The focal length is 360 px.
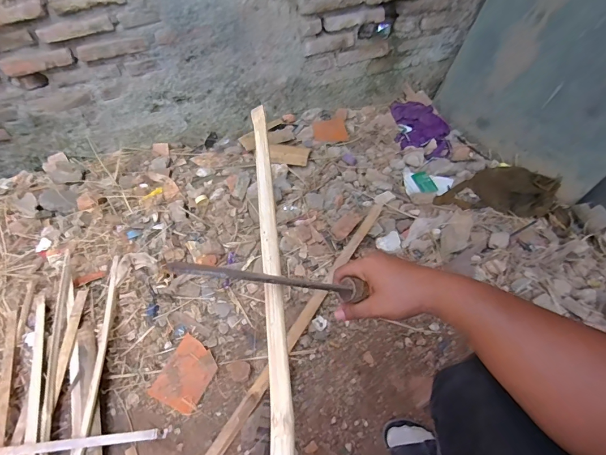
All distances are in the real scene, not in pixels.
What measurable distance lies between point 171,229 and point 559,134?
1203mm

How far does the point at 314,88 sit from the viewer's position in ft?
4.627

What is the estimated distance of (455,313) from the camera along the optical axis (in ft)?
1.238

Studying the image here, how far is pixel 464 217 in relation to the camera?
108.2 cm

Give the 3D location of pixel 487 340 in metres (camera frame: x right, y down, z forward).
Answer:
(0.186, 0.113, 0.361)

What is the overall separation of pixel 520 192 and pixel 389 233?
0.425m

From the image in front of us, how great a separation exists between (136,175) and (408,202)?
3.129ft

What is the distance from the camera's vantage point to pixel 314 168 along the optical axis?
127.6 centimetres

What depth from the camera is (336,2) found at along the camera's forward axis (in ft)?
4.004

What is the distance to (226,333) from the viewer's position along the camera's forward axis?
91.8 centimetres

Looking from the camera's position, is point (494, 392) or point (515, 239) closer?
point (494, 392)

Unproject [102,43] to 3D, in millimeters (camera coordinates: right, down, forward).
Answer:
(-652, -595, 1153)

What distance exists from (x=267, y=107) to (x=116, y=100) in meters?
0.542

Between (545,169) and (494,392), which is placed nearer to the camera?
(494,392)

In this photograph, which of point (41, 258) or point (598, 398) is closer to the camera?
point (598, 398)

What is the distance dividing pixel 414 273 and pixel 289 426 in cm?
20.7

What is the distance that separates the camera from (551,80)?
1.088 metres

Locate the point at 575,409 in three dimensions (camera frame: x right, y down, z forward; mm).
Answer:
(239, 159, 316)

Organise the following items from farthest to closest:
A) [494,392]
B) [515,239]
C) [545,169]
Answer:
1. [545,169]
2. [515,239]
3. [494,392]

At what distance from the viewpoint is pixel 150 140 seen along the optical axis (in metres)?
1.376

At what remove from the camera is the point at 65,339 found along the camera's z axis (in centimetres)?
86.7

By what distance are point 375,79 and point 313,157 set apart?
1.505ft

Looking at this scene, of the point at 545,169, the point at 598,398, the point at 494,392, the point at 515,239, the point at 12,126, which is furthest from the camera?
the point at 12,126
